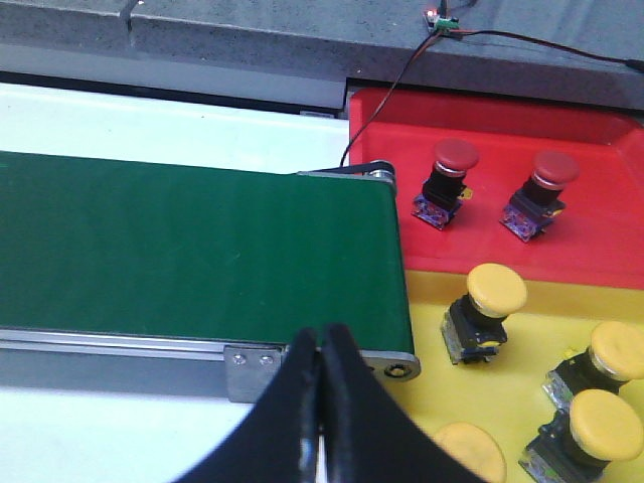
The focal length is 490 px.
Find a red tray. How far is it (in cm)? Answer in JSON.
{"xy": [594, 244], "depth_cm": 45.4}
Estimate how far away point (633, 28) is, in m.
0.57
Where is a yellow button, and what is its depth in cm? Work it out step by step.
Pixel: (607, 430)
Opposite edges: (606, 391), (606, 460)
Apparent span = 460 − 391 = 69 px
Actual span ≈ 3.6 cm
Depth = focal length × actual span ÷ apparent span = 490 × 3.6 ÷ 69 = 25.6 cm
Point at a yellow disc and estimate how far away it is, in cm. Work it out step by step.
Pixel: (616, 341)
Opposite edges: (617, 322), (617, 375)
Apparent span = 375 − 322 = 53 px
Actual span ≈ 3.3 cm
Depth = focal length × actual span ÷ apparent span = 490 × 3.3 ÷ 53 = 30.5 cm
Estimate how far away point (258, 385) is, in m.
0.31
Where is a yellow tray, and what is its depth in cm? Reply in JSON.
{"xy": [499, 396], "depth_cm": 34.5}
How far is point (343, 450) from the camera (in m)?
0.07
